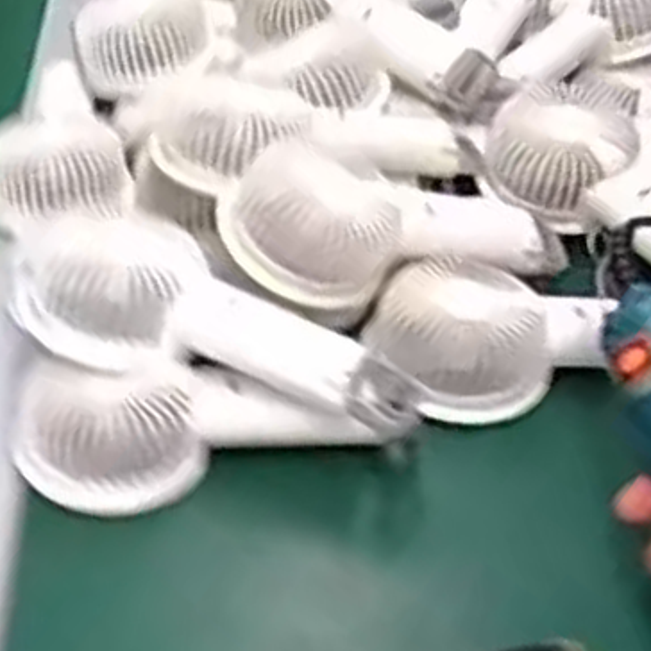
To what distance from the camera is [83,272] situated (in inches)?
22.65

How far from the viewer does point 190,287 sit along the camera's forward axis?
22.79 inches

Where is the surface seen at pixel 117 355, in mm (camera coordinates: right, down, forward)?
(-93, 13, 573)

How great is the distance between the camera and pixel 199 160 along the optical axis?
2.210 ft

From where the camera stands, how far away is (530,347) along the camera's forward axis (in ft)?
2.04

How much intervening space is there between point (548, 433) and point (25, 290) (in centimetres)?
24.9

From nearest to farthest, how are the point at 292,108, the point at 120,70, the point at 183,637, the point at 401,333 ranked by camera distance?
the point at 183,637
the point at 401,333
the point at 292,108
the point at 120,70

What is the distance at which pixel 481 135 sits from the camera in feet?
2.47

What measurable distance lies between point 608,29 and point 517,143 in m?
0.16

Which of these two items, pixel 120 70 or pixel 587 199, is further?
pixel 120 70

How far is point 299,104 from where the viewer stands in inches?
27.59

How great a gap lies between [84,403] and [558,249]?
271 millimetres

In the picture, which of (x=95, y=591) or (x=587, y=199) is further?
(x=587, y=199)

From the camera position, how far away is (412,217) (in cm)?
64.6

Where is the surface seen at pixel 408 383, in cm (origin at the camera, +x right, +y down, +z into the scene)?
(3.8, 2.7, 60.1)

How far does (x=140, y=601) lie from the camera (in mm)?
546

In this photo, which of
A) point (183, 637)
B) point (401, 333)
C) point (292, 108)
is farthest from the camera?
point (292, 108)

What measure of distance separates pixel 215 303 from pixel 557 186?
0.698 ft

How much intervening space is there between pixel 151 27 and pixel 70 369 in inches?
11.61

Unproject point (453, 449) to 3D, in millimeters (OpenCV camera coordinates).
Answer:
(58, 57, 608)

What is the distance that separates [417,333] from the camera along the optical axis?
2.030ft

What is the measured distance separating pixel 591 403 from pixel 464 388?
0.06 m

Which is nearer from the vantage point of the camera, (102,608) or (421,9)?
(102,608)
